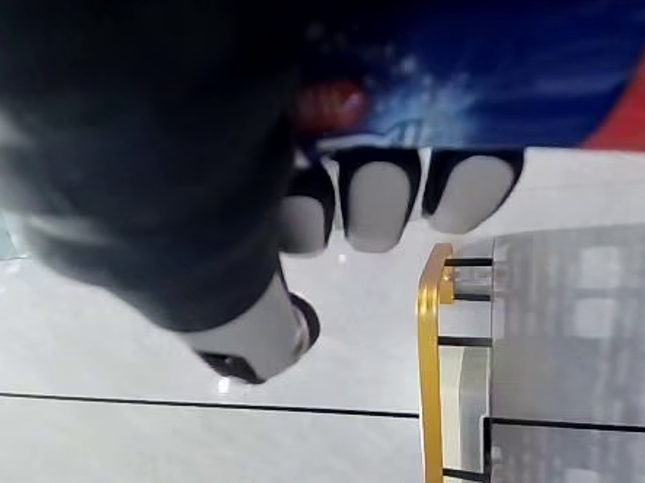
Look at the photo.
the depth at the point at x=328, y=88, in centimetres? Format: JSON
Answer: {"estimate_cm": 8.2}
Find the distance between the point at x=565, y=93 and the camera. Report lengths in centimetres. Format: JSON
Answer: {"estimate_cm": 7.6}
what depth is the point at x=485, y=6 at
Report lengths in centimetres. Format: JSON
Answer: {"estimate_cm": 6.7}
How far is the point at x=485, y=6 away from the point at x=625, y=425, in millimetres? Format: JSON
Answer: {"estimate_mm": 420}
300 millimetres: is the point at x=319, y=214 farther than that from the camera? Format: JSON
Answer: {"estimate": false}
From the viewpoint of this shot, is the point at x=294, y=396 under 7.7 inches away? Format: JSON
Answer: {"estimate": false}
